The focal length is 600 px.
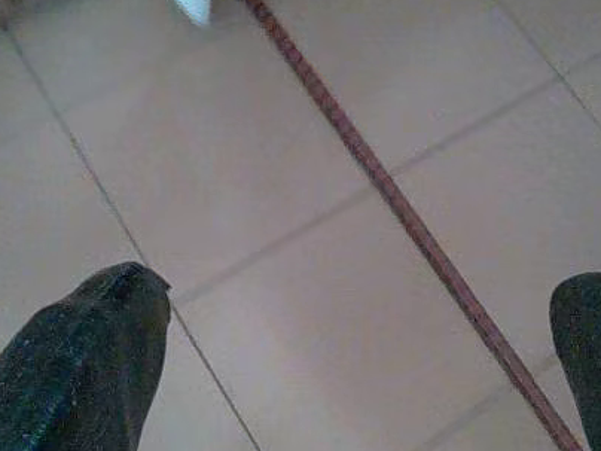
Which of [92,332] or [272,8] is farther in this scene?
[272,8]

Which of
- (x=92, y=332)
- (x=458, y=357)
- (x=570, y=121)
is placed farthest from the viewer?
(x=570, y=121)

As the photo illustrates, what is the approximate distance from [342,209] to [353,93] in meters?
0.169

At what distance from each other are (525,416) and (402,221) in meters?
0.271

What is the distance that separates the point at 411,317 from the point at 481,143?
260 mm

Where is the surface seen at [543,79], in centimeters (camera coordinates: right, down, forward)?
(33.8, -20.1, 84.6)

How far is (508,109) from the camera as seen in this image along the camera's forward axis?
82.5 cm

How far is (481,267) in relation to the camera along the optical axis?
73.9cm

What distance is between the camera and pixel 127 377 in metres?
0.082

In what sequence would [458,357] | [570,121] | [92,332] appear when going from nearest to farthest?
[92,332] < [458,357] < [570,121]

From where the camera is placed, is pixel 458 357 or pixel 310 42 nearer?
pixel 458 357

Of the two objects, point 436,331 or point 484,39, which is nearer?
point 436,331

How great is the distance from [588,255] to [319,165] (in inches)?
14.30

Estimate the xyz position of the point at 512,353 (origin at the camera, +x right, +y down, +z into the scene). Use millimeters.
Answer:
(251, 152, 700)

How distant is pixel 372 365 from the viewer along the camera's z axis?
2.250 ft

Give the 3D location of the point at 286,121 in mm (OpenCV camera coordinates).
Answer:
(-18, -132, 786)

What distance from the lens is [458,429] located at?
0.664 metres

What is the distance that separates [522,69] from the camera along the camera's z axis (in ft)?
2.784

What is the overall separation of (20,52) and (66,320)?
32.20 inches

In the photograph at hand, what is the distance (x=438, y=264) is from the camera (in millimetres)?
734

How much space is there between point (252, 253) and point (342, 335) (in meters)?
0.146

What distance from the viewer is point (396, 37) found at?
848mm

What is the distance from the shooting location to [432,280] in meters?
0.723
